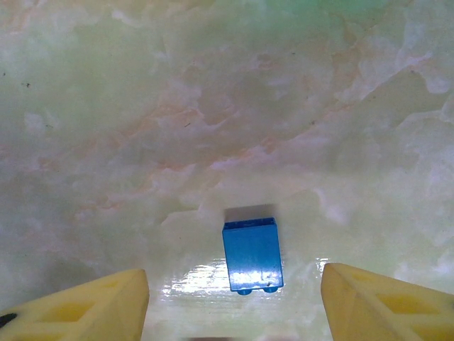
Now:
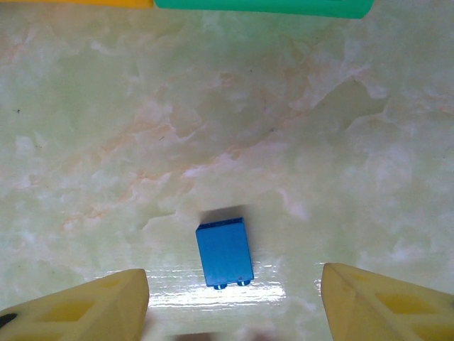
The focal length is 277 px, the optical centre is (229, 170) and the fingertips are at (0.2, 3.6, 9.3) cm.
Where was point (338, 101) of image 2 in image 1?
[390, 94]
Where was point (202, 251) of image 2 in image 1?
[228, 252]
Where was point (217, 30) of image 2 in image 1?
[258, 3]
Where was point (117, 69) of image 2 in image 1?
[141, 43]
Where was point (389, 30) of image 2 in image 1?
out of view
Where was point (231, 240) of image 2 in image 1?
[260, 243]
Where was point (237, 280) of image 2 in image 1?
[264, 286]
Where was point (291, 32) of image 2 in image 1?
[343, 10]
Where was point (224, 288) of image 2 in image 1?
[249, 293]
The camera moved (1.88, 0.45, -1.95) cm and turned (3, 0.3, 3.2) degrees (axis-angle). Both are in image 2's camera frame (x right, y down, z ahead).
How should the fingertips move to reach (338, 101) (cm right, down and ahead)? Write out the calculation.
Match in image 1: (390, 94)
Lens distortion: small
Without the rotation = (390, 94) rotated by (-3, -0.3, -3.2) degrees = (382, 101)
Parallax in x = 382 - 338 = 44 px
Pixels from centre = 382 - 229 = 153 px
Depth = (focal length * move right - pixels from centre * move ahead) / parallax = (277 * 1.88 - 153 * (-1.95)) / 44 = (520.76 - (-298.35)) / 44 = 819.11 / 44 = 18.6 cm
Right of the camera = (x - centre x) * depth / focal length = (338 - 229) * 18.6 / 277 = 7.3 cm
Down from the camera = (y - centre y) * depth / focal length = (101 - 170) * 18.6 / 277 = -4.6 cm
Offset = (right, down, depth) - fingertips = (7.3, -4.6, 18.6) - (0.2, 3.6, 9.3) = (7.1, -8.2, 9.3) cm
Between the fingers? no
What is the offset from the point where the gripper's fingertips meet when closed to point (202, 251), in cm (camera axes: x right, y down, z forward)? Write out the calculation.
Match in image 1: (228, 252)
Lens distortion: small
Without the rotation = (228, 252) rotated by (-3, -0.3, -3.2) degrees = (232, 268)
Parallax in x = 232 - 202 = 30 px
Pixels from centre = 232 - 229 = 3 px
Depth = (focal length * move right - pixels from centre * move ahead) / parallax = (277 * 1.88 - 3 * (-1.95)) / 30 = (520.76 - (-5.85)) / 30 = 526.61 / 30 = 17.6 cm
Right of the camera = (x - centre x) * depth / focal length = (202 - 229) * 17.6 / 277 = -1.7 cm
Down from the camera = (y - centre y) * depth / focal length = (251 - 170) * 17.6 / 277 = 5.1 cm
Offset = (right, down, depth) - fingertips = (-1.7, 5.1, 17.6) - (0.2, 3.6, 9.3) = (-1.9, 1.5, 8.3) cm
Between the fingers? no
